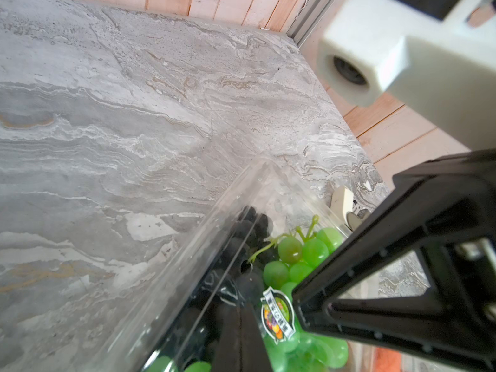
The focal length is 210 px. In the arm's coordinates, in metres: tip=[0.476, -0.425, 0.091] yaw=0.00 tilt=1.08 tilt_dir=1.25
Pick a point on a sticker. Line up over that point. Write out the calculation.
Sticker: at (278, 315)
Spot straight below the gripper: (217, 315)
Gap right in the picture ~ 0.026 m
Gap up in the picture ~ 0.000 m
Picture right, in the arm's axes = (cos(yaw), sin(yaw)) = (cos(0.00), sin(0.00)) = (1.000, 0.000)
Picture up, in the arm's axes = (-sin(yaw), cos(yaw)) = (0.000, 1.000)
Move = gap right * picture right + gap up * picture up = 0.026 * (1.000, 0.000) + 0.000 * (0.000, 1.000) = (0.026, 0.000) m
New position = tip + move = (0.476, -0.425) + (0.026, 0.000) = (0.502, -0.425) m
Length of the move = sqrt(0.026**2 + 0.000**2) = 0.026 m
Lined up before the move (within 0.02 m)? 0.026 >= 0.02, so no
